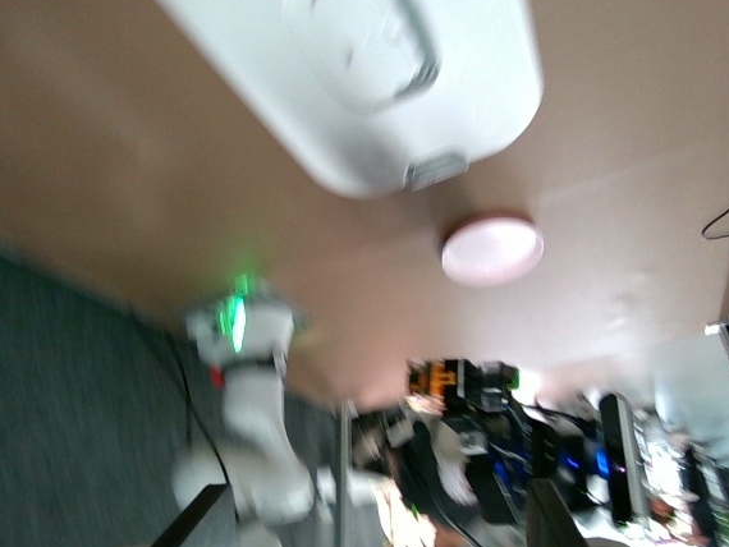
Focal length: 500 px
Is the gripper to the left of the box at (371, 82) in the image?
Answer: No
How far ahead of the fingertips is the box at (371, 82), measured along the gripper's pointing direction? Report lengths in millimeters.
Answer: Approx. 281 millimeters
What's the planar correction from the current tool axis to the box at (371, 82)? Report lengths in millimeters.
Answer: Left 26 millimeters and up 229 millimeters
